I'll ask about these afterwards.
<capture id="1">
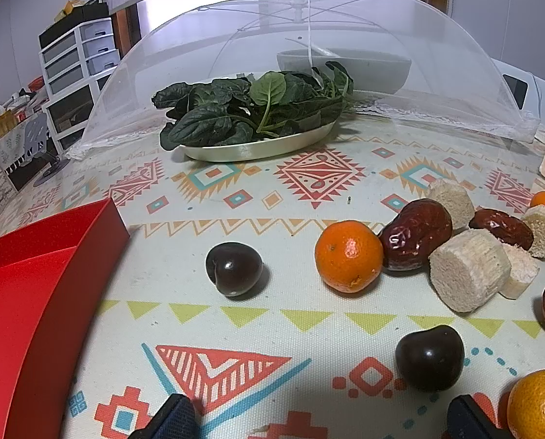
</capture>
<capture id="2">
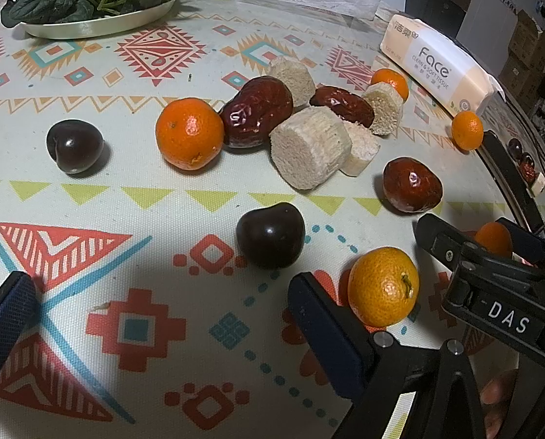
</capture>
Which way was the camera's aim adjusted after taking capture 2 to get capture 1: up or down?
Up
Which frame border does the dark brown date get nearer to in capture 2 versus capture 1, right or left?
Left
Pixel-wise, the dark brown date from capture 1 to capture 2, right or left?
Left
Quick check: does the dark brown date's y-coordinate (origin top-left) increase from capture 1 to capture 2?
No
